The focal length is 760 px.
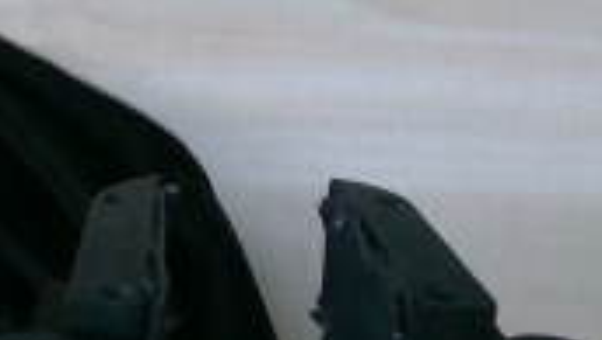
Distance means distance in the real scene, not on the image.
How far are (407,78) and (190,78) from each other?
0.206 ft

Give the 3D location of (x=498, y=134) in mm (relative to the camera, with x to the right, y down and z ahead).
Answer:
(51, -9, 212)

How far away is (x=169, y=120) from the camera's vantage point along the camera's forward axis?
0.223 meters

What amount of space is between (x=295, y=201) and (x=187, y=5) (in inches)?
2.93

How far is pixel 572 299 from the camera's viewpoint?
195 millimetres

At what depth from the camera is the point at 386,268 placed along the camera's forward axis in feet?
0.276

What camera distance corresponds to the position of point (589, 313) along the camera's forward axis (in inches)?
7.60

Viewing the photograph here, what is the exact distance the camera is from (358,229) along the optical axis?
3.66 inches

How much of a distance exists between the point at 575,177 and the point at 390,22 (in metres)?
0.066

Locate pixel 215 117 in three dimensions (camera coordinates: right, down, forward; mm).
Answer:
(-26, -15, 222)

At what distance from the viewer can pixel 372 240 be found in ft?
0.294

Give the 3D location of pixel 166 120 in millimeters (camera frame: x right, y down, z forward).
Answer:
(-40, -15, 224)

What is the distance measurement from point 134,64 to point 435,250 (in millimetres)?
165

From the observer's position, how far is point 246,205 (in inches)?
8.32

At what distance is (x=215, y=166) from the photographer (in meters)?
0.216

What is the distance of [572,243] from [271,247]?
0.244ft

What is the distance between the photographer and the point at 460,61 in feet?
0.727

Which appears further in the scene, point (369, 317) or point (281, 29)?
point (281, 29)

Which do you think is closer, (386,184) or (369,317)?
(369,317)

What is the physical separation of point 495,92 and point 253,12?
7.4 centimetres
